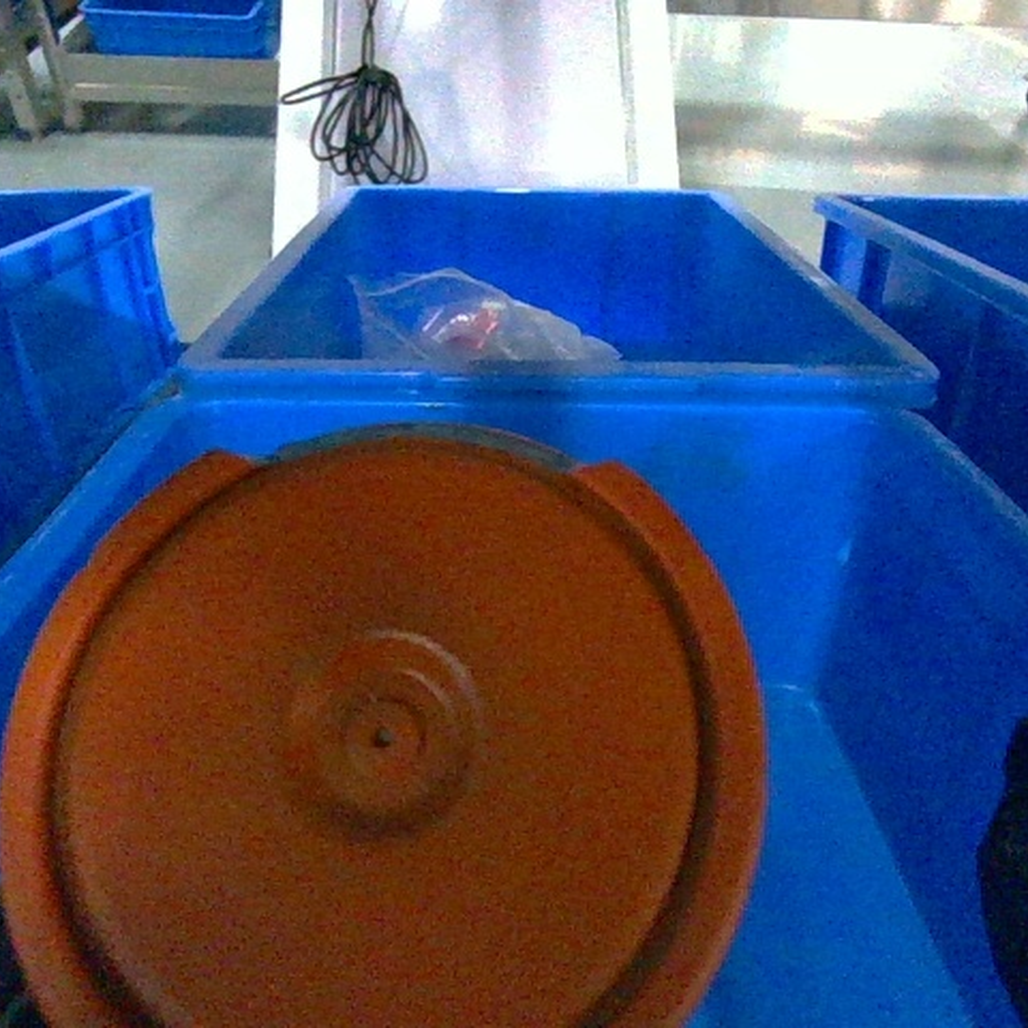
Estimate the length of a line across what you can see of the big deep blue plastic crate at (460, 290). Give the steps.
True span ≈ 34.8 cm
Edge pixels: (251, 285), (850, 300)
Apparent span = √((850 - 251)² + (300 - 285)²) = 599 px
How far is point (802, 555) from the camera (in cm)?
41.1
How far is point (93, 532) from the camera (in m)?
0.291
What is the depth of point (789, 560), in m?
0.412
